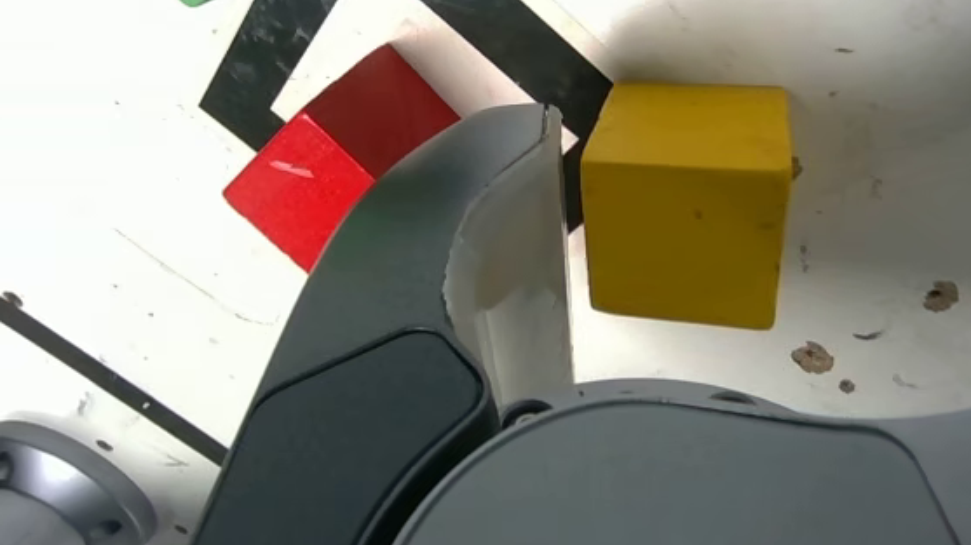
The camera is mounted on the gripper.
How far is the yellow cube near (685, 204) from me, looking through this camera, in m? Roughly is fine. About 0.13 m.
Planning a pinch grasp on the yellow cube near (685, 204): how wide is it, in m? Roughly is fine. About 0.04 m.
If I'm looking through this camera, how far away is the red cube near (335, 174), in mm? About 152 mm.
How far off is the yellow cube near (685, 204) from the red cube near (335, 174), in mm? About 77 mm.
